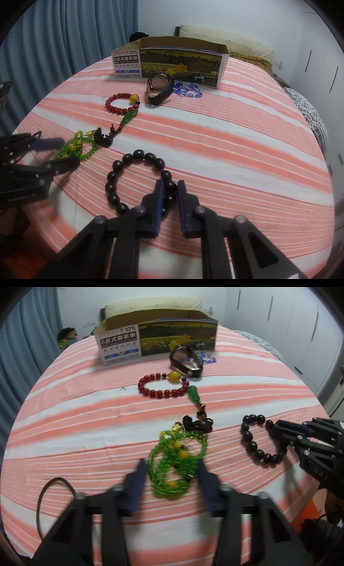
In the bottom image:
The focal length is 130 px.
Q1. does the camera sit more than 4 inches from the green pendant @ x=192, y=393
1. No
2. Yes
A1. 2

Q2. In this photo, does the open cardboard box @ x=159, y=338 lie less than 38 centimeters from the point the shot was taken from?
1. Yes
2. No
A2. 1

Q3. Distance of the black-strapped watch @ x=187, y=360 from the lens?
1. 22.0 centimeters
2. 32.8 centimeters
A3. 1

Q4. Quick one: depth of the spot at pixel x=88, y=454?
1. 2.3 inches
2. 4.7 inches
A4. 2

